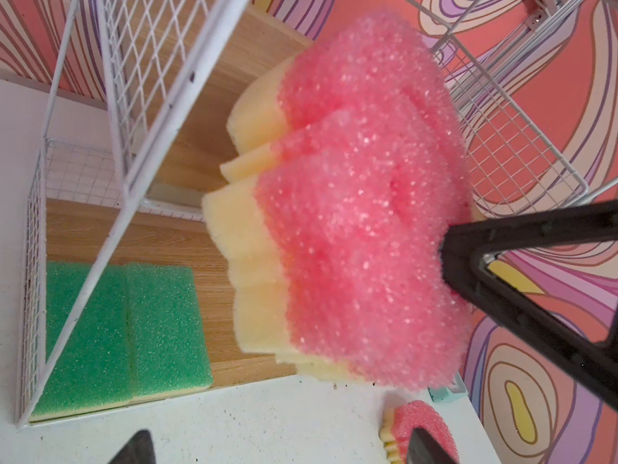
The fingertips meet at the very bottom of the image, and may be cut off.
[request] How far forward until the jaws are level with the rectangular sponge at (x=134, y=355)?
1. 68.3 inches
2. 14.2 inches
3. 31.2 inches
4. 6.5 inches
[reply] 4
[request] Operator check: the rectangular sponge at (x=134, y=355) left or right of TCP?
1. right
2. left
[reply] 2
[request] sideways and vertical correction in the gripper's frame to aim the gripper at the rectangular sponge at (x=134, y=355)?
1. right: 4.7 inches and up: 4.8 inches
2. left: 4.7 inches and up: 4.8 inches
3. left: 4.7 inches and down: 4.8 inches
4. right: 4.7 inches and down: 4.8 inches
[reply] 3
